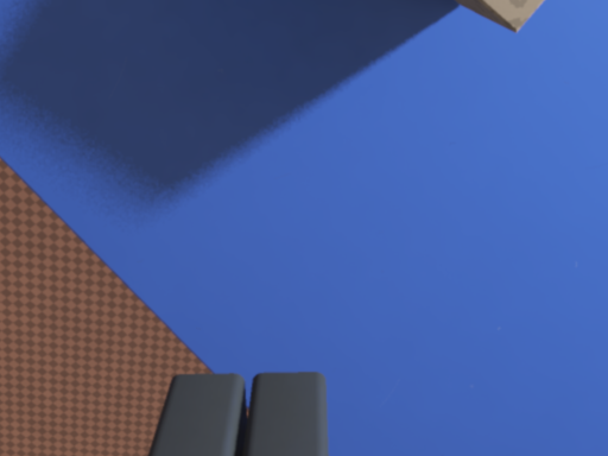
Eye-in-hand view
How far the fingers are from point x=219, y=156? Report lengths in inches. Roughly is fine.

7 inches.

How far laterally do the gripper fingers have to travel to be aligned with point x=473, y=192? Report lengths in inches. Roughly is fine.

Right by 3 inches.

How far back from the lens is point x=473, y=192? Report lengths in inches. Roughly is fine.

11 inches.

